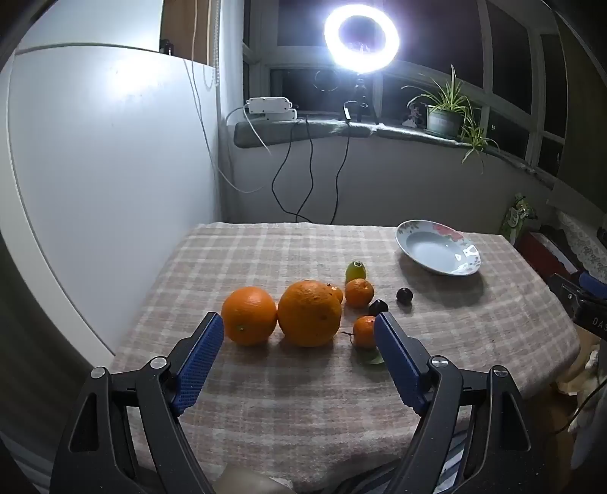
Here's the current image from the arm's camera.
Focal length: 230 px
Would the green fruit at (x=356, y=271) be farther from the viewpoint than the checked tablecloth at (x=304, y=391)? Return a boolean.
True
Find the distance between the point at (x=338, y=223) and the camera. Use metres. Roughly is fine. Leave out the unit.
0.80
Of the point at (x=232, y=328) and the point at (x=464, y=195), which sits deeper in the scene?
point at (x=464, y=195)
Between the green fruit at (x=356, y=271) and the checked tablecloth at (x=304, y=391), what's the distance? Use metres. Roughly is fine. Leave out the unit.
0.19
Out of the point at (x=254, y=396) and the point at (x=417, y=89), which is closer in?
point at (x=254, y=396)
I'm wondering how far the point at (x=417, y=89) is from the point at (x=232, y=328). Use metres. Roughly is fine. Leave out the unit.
1.60
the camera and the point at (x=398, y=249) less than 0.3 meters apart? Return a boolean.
False
